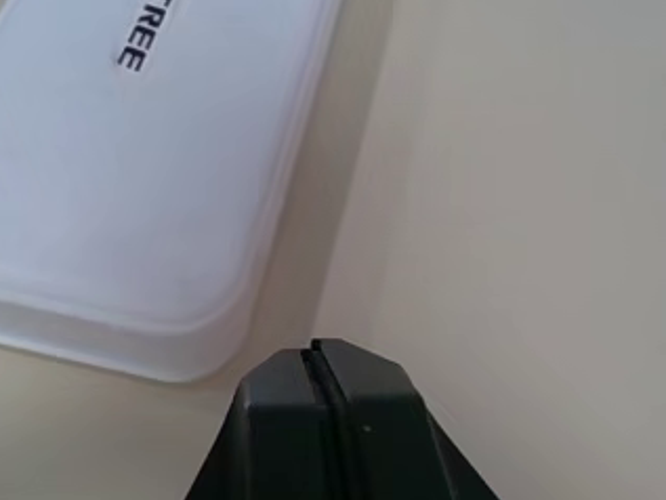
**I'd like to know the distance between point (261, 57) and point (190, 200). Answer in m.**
About 0.035 m.

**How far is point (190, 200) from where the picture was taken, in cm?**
13.5 cm, roughly.

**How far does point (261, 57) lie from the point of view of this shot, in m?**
About 0.154 m.

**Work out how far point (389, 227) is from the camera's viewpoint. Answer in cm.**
Approximately 16.9 cm.

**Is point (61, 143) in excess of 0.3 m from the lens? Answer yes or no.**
no

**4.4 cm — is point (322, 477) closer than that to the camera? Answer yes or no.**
no

